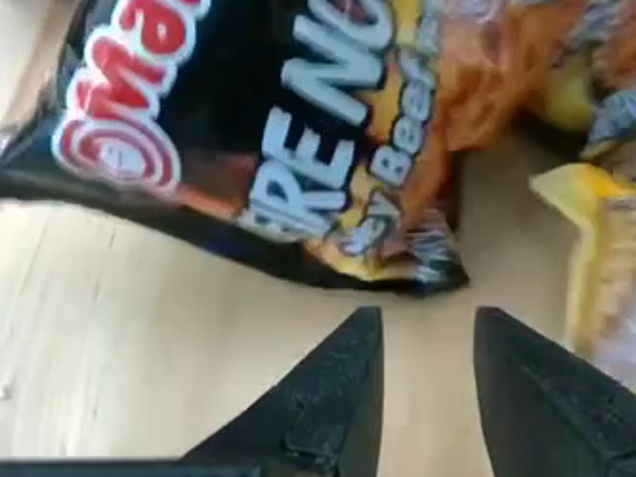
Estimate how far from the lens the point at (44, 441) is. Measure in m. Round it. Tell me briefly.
It's 0.15 m away.
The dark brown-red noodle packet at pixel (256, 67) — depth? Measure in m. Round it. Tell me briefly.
Depth: 0.11 m.
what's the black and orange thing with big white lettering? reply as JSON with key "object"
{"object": "food packet"}
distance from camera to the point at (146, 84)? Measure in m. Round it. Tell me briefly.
It's roughly 0.11 m from the lens.
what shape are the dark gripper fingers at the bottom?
tapered, wedge-like
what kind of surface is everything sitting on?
light wood-look surface
